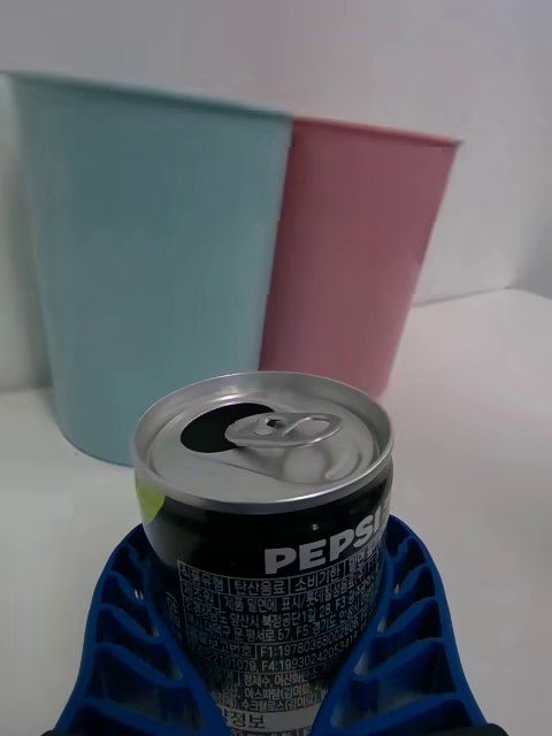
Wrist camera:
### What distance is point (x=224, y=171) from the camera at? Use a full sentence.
From the lens, point (x=224, y=171) is about 228 mm away.

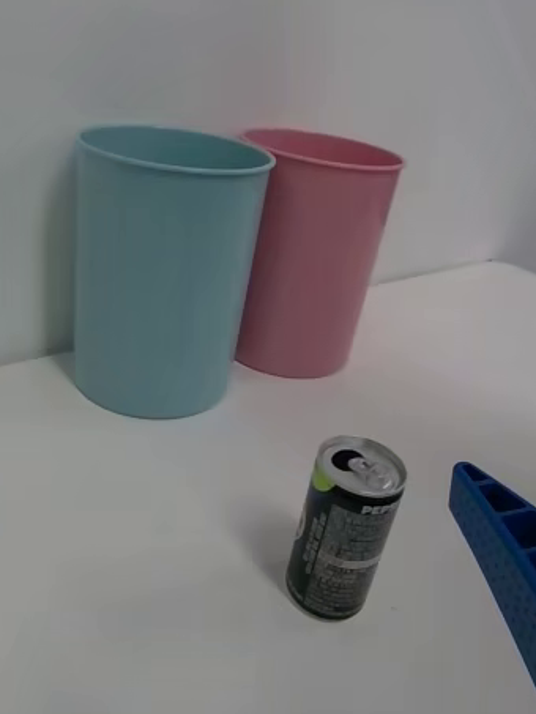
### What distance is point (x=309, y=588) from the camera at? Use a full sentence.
From the lens, point (x=309, y=588) is about 386 mm away.

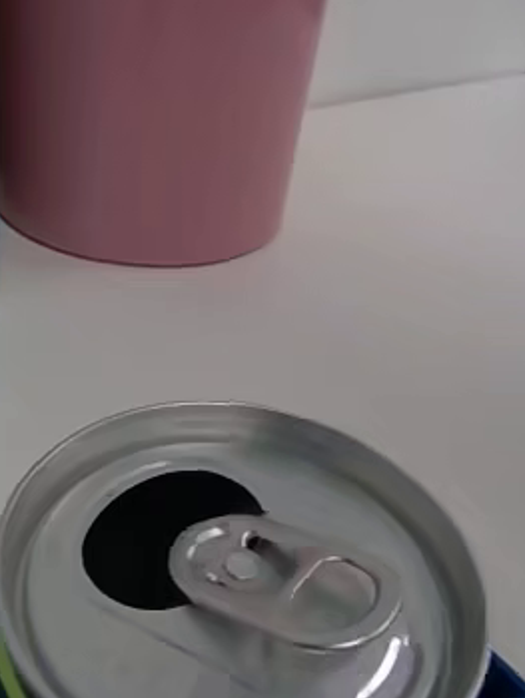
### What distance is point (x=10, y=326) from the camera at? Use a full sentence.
From the lens, point (x=10, y=326) is about 300 mm away.

